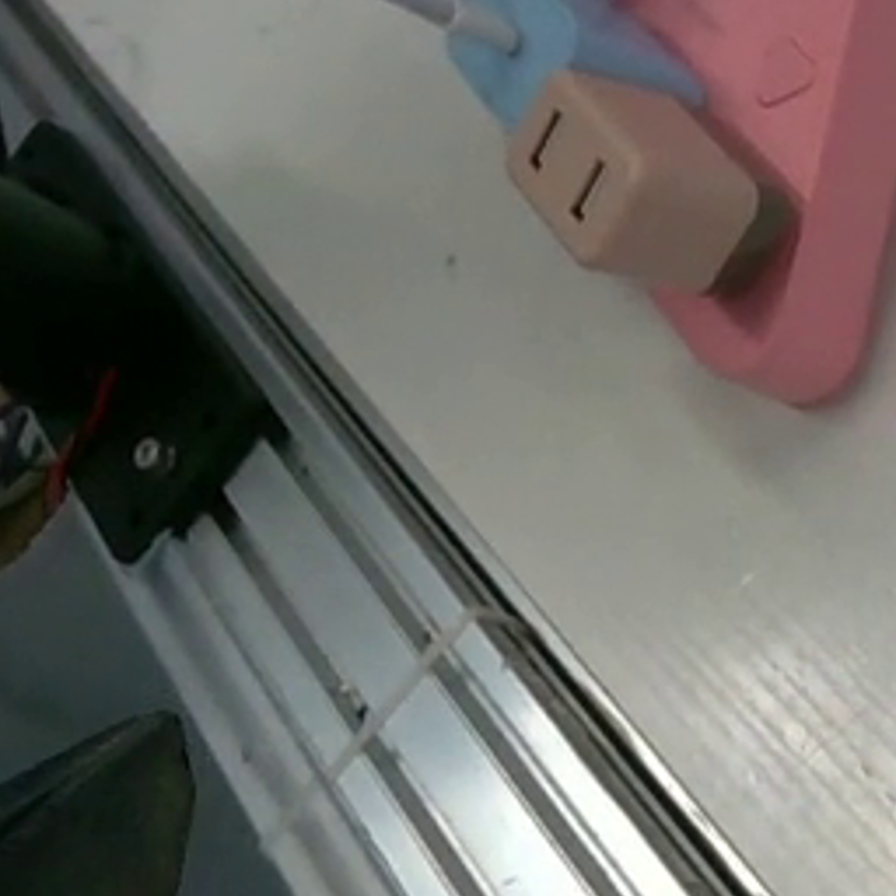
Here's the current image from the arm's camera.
how wide the beige plug at (649, 201) is (m)? Tell me briefly.
From the image, the width of the beige plug at (649, 201) is estimated at 0.056 metres.
How far off is the blue plug at (568, 29) from whoever took this picture (m)? Tell me briefly.
The blue plug at (568, 29) has a depth from the camera of 0.283 metres.
Distance of the beige plug at (649, 201) from the lens (m)? Tell me briefly.
The beige plug at (649, 201) appears at a camera distance of 0.261 metres.
